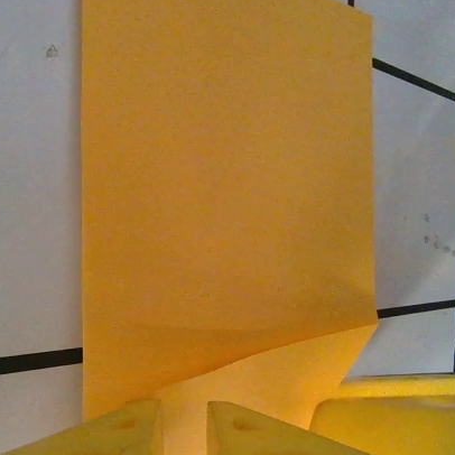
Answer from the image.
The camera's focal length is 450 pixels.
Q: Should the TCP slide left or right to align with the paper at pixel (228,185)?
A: Right.
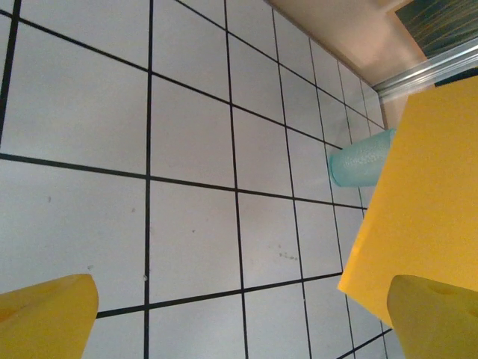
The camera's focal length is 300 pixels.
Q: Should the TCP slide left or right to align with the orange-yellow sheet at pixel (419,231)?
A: Right.
